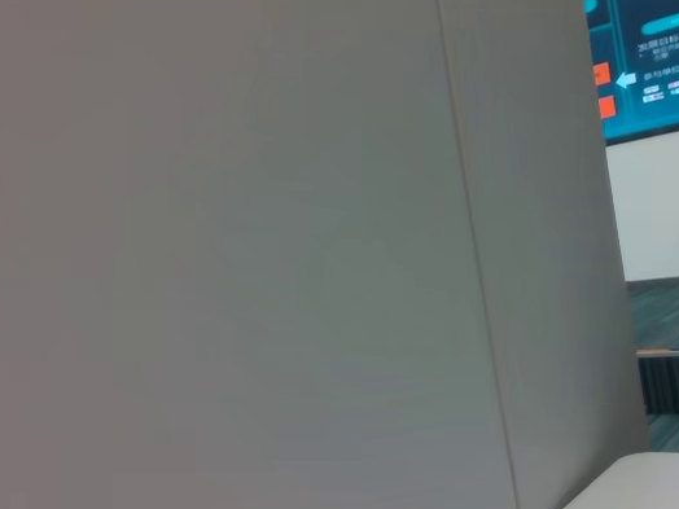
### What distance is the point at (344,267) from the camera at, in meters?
That's 0.487 meters.

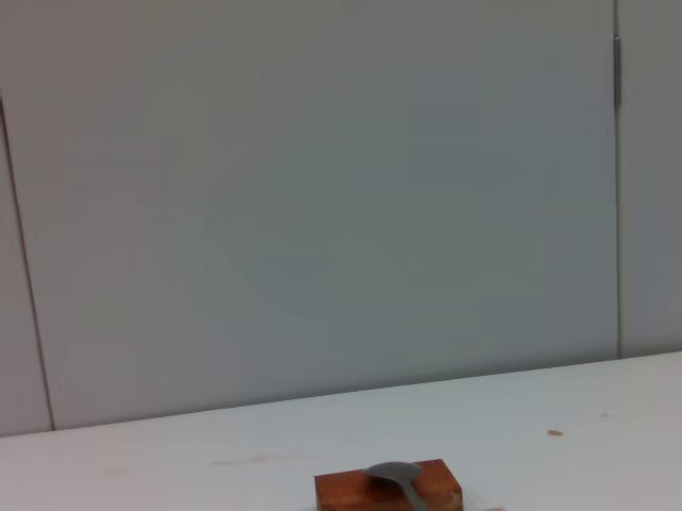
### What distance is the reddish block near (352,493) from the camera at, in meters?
That's 0.298 meters.

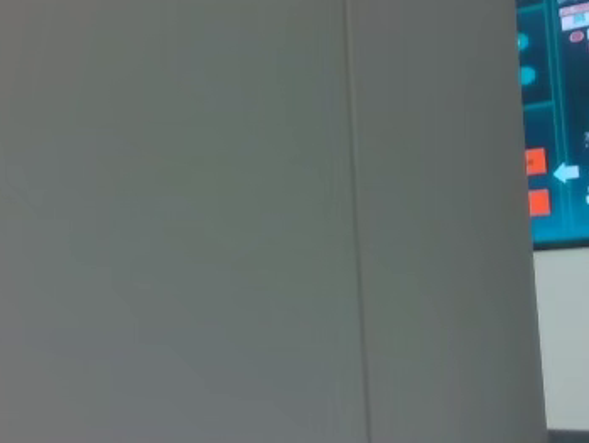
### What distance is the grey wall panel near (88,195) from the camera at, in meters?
That's 0.457 meters.

